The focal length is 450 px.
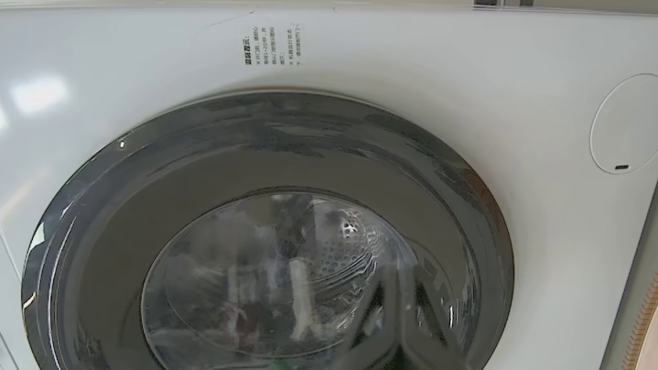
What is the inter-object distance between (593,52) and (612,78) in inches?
1.47

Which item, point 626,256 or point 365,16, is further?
point 626,256

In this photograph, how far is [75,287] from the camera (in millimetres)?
404

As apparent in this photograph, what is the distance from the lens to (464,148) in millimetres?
450

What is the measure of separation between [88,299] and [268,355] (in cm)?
21.7

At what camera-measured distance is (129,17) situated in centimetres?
39.1

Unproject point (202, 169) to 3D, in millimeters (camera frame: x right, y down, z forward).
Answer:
(-104, -11, 403)

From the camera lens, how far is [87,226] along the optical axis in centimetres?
38.0

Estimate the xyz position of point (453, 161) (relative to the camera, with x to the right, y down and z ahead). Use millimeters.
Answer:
(118, -23, 422)

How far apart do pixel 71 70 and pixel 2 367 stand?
12.41 inches

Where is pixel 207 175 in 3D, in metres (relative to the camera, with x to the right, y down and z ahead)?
(-0.102, -0.007, 0.406)

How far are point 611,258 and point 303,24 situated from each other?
1.500 feet

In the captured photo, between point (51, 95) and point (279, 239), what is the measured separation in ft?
0.754

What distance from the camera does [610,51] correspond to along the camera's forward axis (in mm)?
429

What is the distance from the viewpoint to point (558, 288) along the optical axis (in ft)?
1.743

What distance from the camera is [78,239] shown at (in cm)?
38.3

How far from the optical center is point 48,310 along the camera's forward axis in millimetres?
404

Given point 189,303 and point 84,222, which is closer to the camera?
point 84,222

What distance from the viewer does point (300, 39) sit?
1.337 feet

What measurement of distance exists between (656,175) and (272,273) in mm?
462

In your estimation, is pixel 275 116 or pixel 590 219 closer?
pixel 275 116
